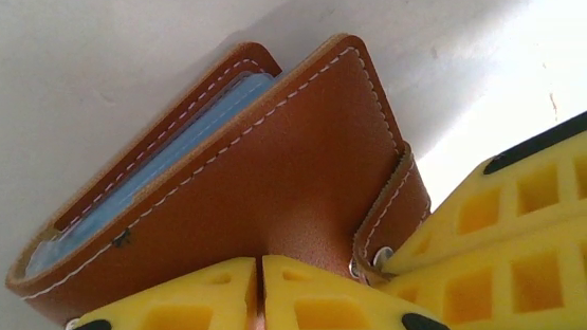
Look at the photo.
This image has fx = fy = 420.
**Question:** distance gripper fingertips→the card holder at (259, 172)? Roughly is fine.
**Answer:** 0.03 m.

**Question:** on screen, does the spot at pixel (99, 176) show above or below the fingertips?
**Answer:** Above.

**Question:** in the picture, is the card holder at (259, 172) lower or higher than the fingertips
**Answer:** Higher.

